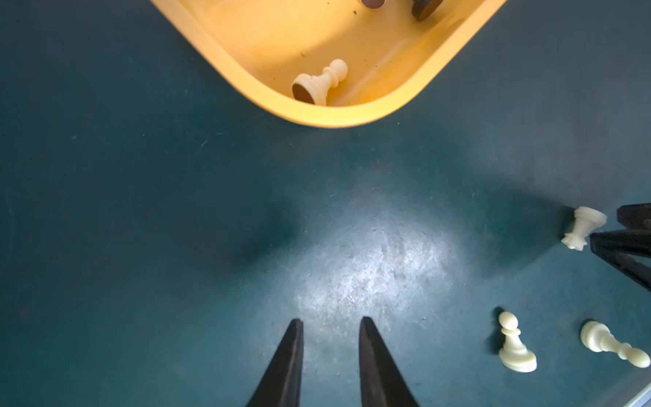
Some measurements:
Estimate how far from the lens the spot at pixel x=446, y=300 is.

Approx. 6.6 in

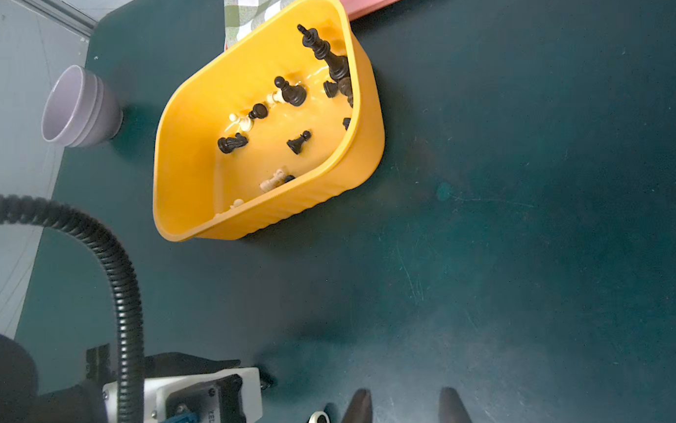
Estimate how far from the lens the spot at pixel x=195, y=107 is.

Approx. 15.9 in

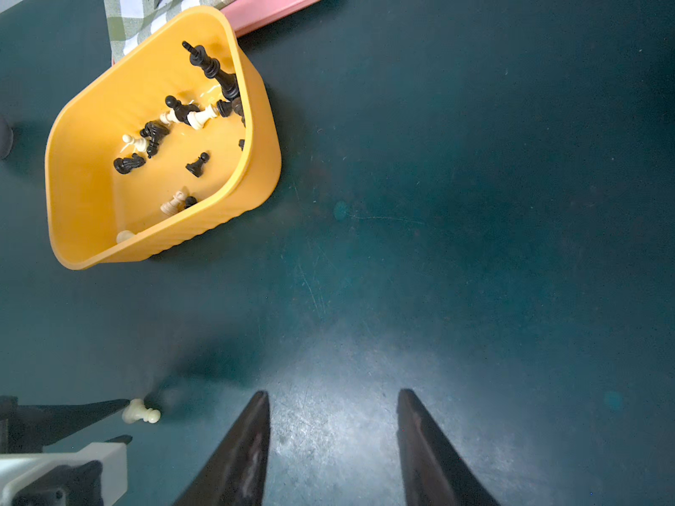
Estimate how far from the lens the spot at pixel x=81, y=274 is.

Approx. 13.9 in

